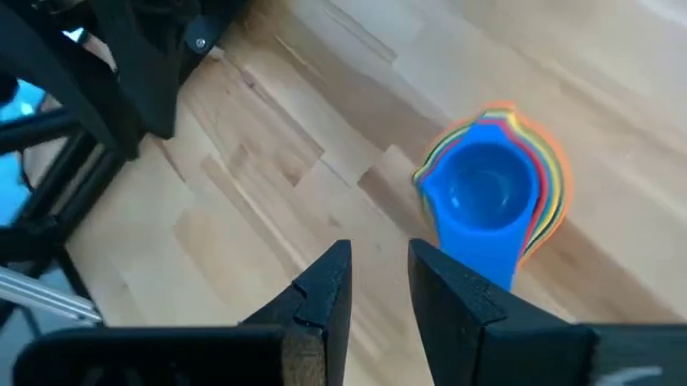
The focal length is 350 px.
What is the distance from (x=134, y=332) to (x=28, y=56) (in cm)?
15.0

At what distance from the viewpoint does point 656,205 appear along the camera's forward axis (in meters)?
0.22

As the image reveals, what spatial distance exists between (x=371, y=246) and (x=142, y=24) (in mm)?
208

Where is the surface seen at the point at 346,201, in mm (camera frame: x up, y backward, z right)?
(-6, -294, -3)

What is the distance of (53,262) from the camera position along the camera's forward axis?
423 millimetres

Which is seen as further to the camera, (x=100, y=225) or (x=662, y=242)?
(x=100, y=225)

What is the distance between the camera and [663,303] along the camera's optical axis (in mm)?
212

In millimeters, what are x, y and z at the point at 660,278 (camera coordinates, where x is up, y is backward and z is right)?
(-52, -214, 192)

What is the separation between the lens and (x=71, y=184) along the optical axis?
1.334 ft

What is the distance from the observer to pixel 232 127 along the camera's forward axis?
34.4 cm

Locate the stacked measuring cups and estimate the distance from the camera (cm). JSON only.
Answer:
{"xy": [496, 192], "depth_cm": 19.6}

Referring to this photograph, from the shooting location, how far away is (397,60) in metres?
0.29

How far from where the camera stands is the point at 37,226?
39.4 centimetres

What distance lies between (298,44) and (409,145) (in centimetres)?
14.5

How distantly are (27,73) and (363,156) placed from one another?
0.21 m

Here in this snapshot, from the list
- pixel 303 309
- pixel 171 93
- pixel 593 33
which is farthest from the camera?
pixel 593 33

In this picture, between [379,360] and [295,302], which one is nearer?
[295,302]

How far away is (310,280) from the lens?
0.07 m
